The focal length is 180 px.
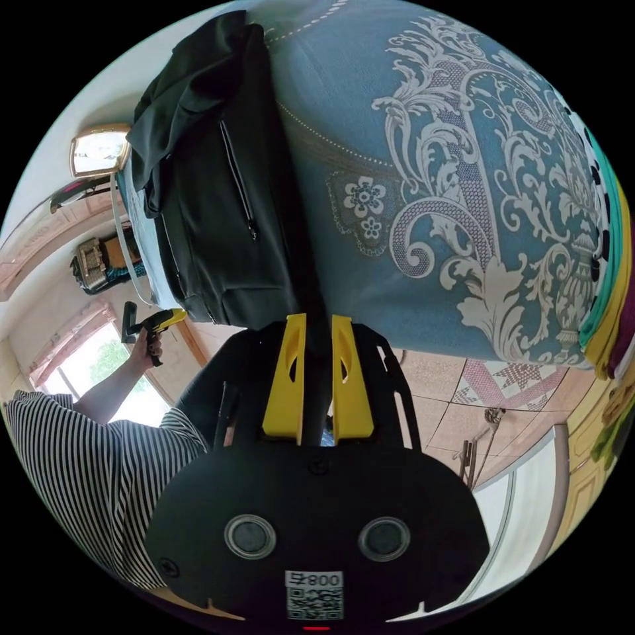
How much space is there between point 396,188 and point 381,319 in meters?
0.143

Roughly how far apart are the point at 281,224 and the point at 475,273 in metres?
0.209

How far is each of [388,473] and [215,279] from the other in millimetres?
390

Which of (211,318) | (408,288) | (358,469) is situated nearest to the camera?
(358,469)

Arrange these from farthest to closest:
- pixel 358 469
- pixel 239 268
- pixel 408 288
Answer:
pixel 239 268
pixel 408 288
pixel 358 469

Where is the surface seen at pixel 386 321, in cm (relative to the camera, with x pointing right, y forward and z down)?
(8.0, 21.3, -0.1)

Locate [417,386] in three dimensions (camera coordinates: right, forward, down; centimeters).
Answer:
(58.8, 99.2, 38.9)

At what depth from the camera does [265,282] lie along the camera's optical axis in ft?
0.874

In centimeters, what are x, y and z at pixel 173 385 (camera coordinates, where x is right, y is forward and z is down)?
(-300.8, 295.8, 129.0)

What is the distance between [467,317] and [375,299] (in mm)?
104

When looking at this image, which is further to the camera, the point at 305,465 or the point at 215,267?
the point at 215,267

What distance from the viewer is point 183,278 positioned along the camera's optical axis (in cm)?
46.4

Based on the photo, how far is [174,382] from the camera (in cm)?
297.8

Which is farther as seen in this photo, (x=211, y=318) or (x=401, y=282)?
(x=211, y=318)

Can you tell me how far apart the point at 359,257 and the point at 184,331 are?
161.65 inches

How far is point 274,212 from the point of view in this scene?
187 mm

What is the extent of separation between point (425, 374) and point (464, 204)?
3.323ft

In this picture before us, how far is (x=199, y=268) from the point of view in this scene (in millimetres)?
358

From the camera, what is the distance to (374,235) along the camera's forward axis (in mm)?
173

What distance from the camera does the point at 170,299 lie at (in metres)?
0.702

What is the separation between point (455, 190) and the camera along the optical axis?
111 millimetres

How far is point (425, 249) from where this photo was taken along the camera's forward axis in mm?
153
